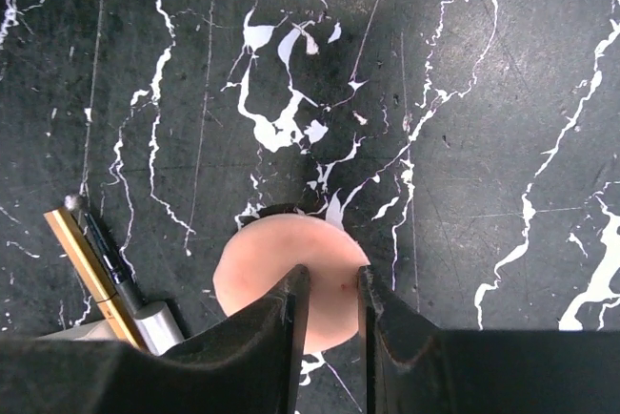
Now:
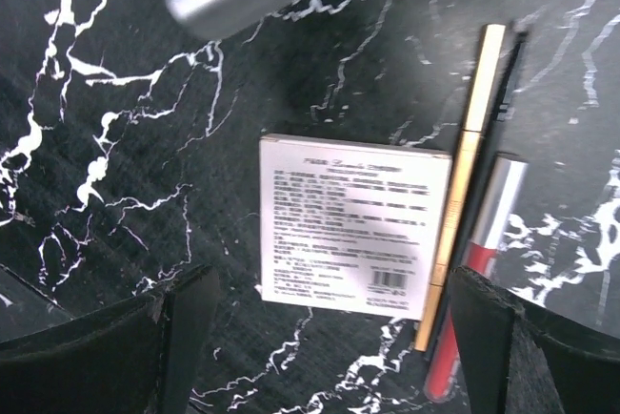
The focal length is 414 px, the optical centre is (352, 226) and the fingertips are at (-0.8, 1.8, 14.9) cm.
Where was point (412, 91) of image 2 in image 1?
[44, 282]
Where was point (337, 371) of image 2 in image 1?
out of view
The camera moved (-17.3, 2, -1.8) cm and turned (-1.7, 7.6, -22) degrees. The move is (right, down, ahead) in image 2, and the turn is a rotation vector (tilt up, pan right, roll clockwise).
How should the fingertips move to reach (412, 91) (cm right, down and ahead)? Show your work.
Match in image 1: (44, 282)
Lens distortion: small
Without the rotation = (44, 282) rotated by (1.7, -7.6, 22) degrees = (-46, 131)
Parallax in x = -46 - 412 = -458 px
Pixels from centre = -46 - 352 = -398 px
Depth = (focal length * move right - pixels from centre * move ahead) / parallax = (414 * (-17.3) - (-398) * (-1.8)) / (-458) = (-7162.2 - 716.4) / (-458) = -7878.6 / (-458) = 17.2 cm
Right of the camera = (x - centre x) * depth / focal length = (412 - 352) * 17.2 / 414 = 2.5 cm
Down from the camera = (y - centre y) * depth / focal length = (91 - 226) * 17.2 / 414 = -5.6 cm
From the fingertips = (right, down, depth) - fingertips = (2.5, -5.6, 17.2) - (-0.8, 1.8, 14.9) = (3.3, -7.4, 2.3) cm
Between the fingers? no
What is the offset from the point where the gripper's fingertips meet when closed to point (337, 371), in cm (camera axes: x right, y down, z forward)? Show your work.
Match in image 1: out of view, so can't triangulate
Depth by eye: about 23.2 cm
Right of the camera = (x - centre x) * depth / focal length = (337 - 352) * 23.2 / 414 = -0.8 cm
Down from the camera = (y - centre y) * depth / focal length = (371 - 226) * 23.2 / 414 = 8.1 cm
From the fingertips = (right, down, depth) - fingertips = (-0.8, 8.1, 23.2) - (-0.8, 1.8, 14.9) = (0.0, 6.3, 8.3) cm
Between the fingers? no
